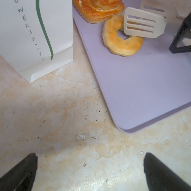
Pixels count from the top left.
How distant is the flaky square pastry at column 99, row 8 from the gripper fingertips?
A) 1.180 meters B) 0.312 meters C) 0.606 meters
B
Is the lilac tray at column 151, row 85 or the white paper bag at column 7, row 34 nearer my end effector?
A) the white paper bag B) the lilac tray
A
